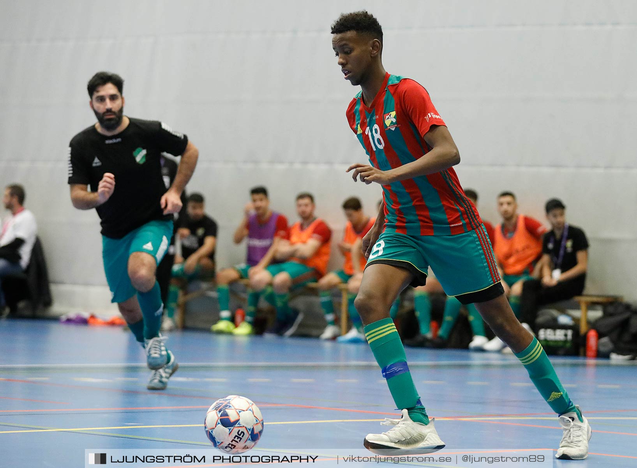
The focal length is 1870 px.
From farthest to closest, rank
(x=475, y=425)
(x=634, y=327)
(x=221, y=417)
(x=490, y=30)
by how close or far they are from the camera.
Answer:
(x=490, y=30) → (x=634, y=327) → (x=475, y=425) → (x=221, y=417)

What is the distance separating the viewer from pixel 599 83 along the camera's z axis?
81.6 ft

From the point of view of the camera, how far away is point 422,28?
27.2 meters

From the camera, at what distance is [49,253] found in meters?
32.8

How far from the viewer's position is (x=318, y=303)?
92.9 ft

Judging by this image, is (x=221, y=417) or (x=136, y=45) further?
(x=136, y=45)

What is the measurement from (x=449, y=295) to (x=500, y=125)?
17334mm

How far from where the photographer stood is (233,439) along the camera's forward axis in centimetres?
766

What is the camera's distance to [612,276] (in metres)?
24.5

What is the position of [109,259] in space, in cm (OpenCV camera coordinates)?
(-154, 19, 1373)

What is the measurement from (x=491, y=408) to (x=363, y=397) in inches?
46.7

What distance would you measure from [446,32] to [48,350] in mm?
9586

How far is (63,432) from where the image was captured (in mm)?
8906

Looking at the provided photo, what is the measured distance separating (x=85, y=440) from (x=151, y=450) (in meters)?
0.60

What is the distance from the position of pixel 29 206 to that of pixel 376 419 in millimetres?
23272

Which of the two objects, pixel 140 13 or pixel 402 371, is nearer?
pixel 402 371

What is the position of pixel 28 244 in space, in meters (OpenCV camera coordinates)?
(-4.71, 0.17, 30.27)

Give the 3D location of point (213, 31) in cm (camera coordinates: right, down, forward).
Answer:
(-170, -328, 3031)

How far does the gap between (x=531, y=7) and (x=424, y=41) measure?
2058 millimetres

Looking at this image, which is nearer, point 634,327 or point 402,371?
point 402,371

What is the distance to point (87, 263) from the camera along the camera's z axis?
32.0 meters

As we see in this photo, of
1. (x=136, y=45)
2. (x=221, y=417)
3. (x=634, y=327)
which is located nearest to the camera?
(x=221, y=417)

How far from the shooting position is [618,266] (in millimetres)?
24500
